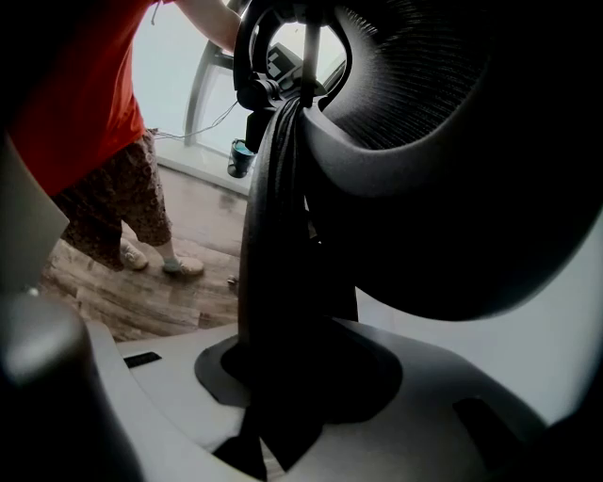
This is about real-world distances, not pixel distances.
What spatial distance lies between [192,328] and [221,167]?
1342 mm

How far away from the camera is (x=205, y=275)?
82.1cm

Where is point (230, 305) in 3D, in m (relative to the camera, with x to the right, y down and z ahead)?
(-0.465, 0.425, 0.822)

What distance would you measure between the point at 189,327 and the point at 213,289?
27.6 centimetres

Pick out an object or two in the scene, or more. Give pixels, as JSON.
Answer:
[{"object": "mesh", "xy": [425, 85]}]

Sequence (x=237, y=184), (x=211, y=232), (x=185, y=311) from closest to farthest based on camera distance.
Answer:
(x=185, y=311)
(x=211, y=232)
(x=237, y=184)

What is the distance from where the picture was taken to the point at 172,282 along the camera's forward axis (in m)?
0.678

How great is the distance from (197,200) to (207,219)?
217 mm

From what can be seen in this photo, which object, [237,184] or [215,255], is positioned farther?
[237,184]

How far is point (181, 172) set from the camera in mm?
1001

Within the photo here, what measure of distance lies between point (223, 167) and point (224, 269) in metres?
0.979

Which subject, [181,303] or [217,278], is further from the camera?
[217,278]

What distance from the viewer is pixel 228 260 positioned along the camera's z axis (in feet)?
3.131

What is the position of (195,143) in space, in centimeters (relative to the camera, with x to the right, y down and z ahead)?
(-106.3, -96.9, 105.9)

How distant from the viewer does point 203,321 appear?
68.7cm

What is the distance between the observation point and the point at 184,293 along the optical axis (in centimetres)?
69.6

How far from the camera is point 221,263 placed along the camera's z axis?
0.918 meters

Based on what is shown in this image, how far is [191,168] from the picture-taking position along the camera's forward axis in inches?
38.94
